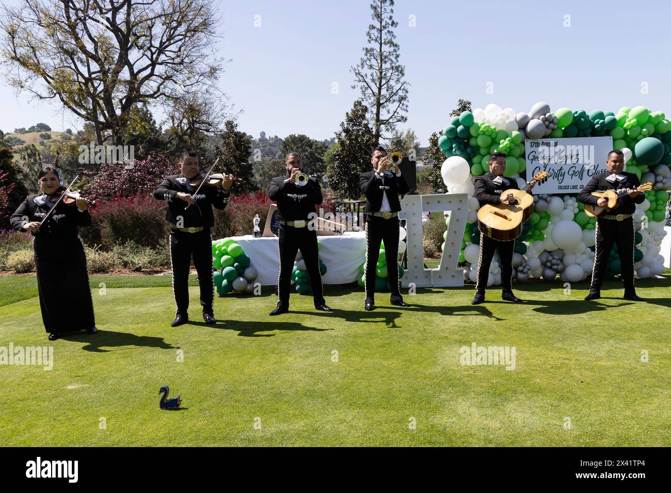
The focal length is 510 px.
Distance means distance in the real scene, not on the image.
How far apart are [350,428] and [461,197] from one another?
222 inches

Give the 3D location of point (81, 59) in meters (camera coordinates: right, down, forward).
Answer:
(-11.80, -8.73, 23.53)

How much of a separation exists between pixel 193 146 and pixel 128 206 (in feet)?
49.8

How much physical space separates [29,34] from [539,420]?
26.5m

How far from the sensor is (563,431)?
312 cm

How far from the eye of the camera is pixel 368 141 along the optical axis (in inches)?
960

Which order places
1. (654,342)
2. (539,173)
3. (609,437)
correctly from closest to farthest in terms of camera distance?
(609,437)
(654,342)
(539,173)

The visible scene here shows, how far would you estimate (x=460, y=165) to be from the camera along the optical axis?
27.0 ft

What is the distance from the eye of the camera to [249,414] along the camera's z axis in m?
3.52

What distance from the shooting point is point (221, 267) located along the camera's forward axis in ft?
27.2

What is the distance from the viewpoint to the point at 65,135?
5278 cm

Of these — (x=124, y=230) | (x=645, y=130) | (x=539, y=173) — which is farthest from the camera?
(x=124, y=230)

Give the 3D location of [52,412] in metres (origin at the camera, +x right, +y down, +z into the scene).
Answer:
(-2.06, 1.21, 3.68)

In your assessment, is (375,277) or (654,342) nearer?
(654,342)

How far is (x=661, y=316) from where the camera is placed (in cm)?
594

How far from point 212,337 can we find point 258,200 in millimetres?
8860

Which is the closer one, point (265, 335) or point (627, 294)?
point (265, 335)

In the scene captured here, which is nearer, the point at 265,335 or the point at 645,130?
the point at 265,335

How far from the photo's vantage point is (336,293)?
27.0 ft

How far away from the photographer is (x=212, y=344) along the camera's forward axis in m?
5.35

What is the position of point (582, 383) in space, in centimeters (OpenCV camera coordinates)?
(192, 107, 393)

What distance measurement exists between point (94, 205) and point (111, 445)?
43.5ft

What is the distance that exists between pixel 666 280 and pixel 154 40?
79.7 ft
